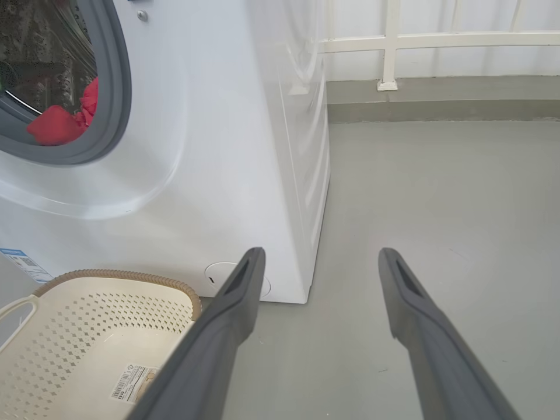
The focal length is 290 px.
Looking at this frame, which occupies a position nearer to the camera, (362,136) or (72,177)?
(72,177)

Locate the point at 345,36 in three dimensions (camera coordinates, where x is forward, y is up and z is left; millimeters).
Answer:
(1034, 614, -232)

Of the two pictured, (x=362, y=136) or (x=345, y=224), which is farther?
(x=362, y=136)

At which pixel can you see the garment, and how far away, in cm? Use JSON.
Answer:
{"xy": [58, 122], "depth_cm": 40.0}

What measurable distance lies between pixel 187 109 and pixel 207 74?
1.73 inches

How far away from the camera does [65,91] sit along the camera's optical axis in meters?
0.628

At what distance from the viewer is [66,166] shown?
408 mm

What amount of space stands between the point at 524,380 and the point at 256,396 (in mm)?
389

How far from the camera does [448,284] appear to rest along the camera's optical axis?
0.483 metres

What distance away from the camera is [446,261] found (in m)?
0.523

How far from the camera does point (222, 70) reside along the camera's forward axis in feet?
0.846

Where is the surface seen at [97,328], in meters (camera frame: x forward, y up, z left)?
(0.518, -0.208, 0.320)

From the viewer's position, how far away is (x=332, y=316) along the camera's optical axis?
481 mm

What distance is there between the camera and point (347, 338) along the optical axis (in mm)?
445

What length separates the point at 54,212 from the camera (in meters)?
0.449

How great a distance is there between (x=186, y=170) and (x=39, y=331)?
1.198 ft

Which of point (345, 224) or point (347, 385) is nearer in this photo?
point (347, 385)

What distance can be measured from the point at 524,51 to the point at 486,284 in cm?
99.5
